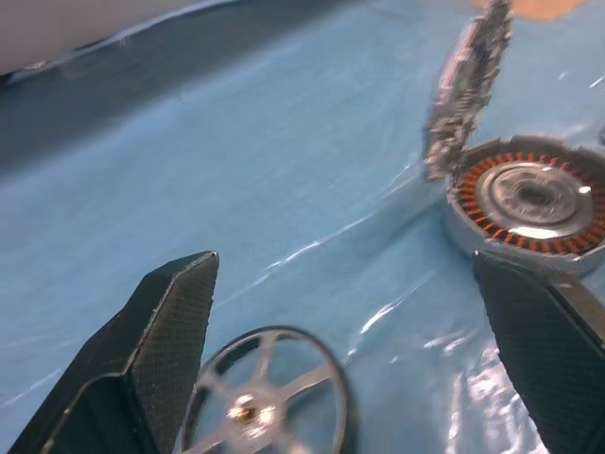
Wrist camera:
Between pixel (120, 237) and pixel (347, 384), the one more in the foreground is pixel (347, 384).
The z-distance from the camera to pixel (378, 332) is 190 millimeters.
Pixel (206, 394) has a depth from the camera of 176 millimeters.
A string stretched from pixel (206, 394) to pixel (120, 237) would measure 134 millimeters.
